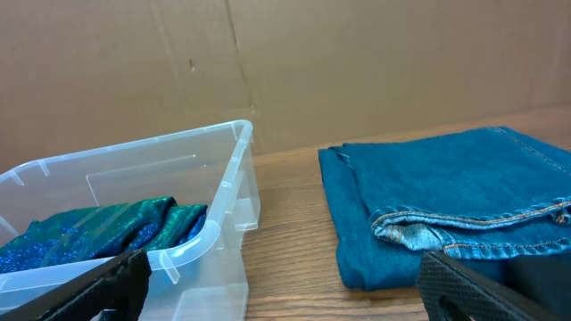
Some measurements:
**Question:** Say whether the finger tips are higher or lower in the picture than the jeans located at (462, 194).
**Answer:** The finger tips are lower in the picture.

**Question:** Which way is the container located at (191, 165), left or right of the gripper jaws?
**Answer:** Easy: left.

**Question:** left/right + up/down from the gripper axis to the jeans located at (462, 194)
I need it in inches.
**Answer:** The gripper should go 7.8 in right and 3.8 in down.

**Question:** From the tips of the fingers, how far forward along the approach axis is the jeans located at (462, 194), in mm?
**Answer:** 204 mm.

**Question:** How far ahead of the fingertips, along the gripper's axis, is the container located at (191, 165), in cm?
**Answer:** The container located at (191, 165) is 34.0 cm ahead.

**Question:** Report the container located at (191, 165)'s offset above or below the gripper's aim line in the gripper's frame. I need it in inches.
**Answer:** Shift 5.0 in down.

